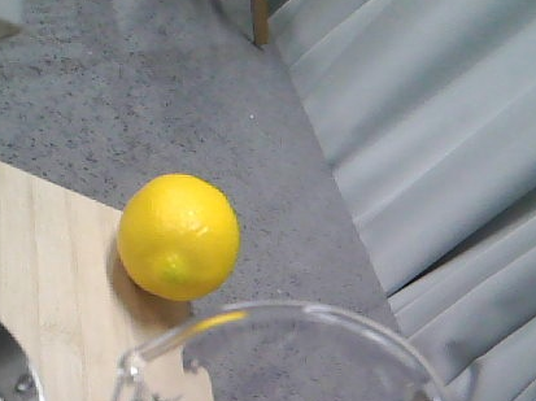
How broad is the lemon at 179,225? Roughly is fine.
Answer: 63 mm
